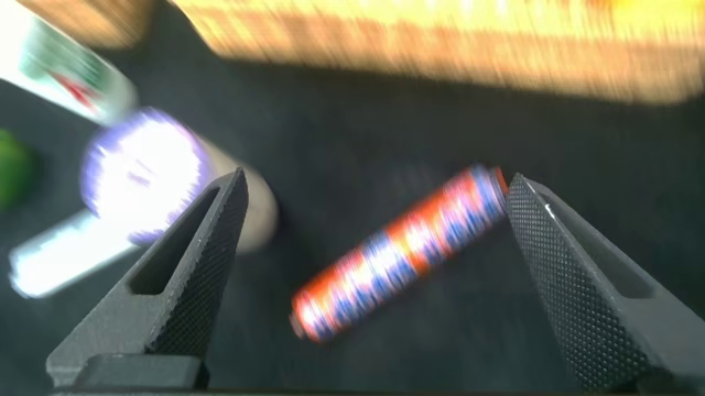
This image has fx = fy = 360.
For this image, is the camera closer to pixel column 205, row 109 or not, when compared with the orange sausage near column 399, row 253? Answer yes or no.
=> No
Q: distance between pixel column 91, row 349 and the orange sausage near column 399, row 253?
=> ~0.189 meters
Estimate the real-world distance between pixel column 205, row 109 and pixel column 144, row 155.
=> ~0.142 meters
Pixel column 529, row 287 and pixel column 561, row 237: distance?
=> ~0.168 meters
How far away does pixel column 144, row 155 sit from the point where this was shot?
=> ~0.179 meters
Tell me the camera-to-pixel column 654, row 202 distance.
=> ~0.233 meters
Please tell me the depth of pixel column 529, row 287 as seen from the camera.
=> ~0.240 meters
